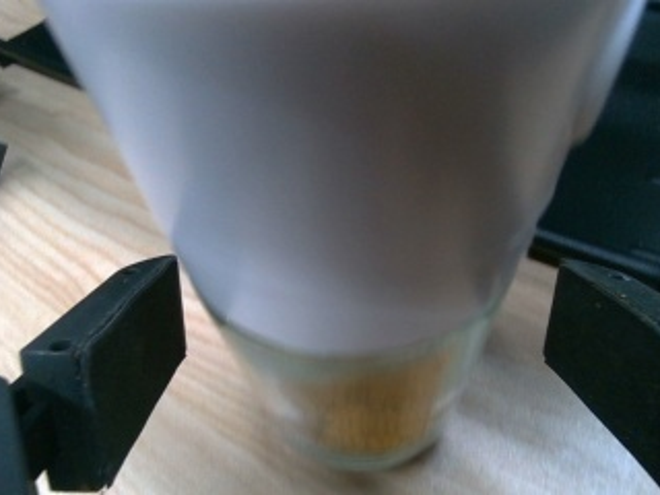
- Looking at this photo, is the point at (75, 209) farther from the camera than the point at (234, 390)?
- yes
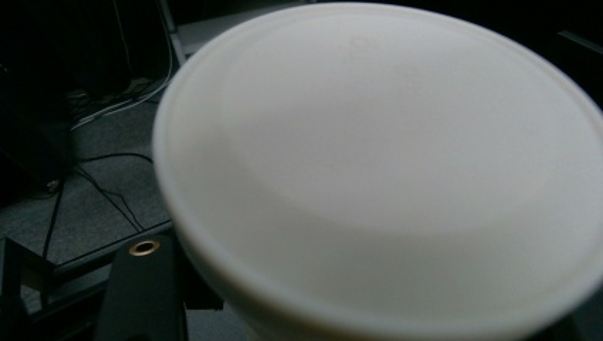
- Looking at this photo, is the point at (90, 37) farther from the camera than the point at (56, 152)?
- yes
